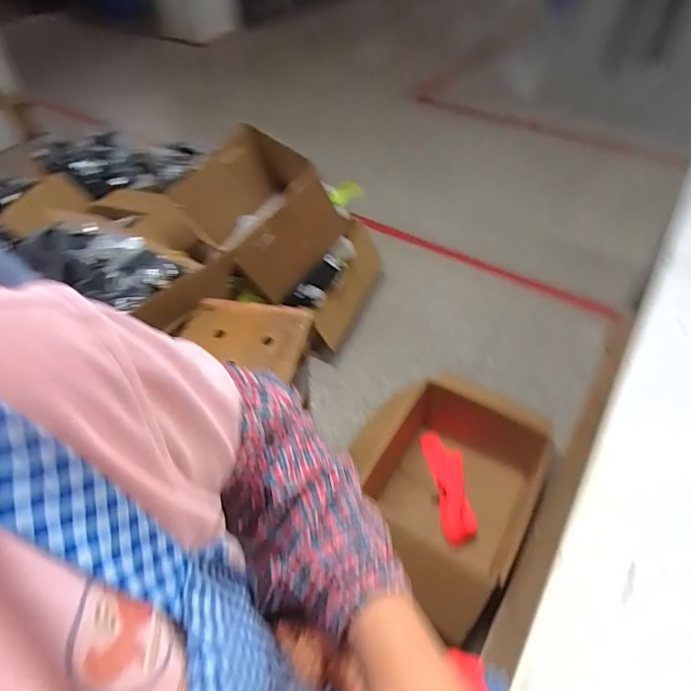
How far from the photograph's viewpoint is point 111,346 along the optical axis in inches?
7.62

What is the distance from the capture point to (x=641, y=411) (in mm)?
638

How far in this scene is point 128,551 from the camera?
182 mm

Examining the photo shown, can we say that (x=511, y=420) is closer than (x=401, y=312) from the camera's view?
Yes

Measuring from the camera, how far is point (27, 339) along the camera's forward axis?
0.540ft

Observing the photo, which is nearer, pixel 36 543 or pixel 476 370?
pixel 36 543

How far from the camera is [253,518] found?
32.0 cm

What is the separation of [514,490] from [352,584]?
1006 millimetres

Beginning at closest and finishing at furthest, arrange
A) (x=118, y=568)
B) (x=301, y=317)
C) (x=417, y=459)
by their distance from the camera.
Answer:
(x=118, y=568) < (x=301, y=317) < (x=417, y=459)

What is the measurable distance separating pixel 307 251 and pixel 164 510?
58.33 inches

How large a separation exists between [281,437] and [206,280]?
0.768 metres

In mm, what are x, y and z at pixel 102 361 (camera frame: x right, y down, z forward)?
(-97, 6, 186)

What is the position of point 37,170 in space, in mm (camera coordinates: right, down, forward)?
(-1281, -727, 1936)

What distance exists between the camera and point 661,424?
0.627 meters

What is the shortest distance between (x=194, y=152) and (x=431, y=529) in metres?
1.544

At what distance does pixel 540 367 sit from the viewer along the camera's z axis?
1495 millimetres

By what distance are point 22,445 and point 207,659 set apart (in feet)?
0.385

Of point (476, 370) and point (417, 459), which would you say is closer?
point (417, 459)

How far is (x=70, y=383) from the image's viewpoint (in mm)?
170

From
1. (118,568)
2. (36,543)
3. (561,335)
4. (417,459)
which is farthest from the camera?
(561,335)

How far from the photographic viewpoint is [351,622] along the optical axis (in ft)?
0.816

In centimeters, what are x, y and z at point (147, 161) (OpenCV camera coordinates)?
(-80.5, -74.9, 189.2)

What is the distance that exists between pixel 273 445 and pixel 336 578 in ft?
0.320
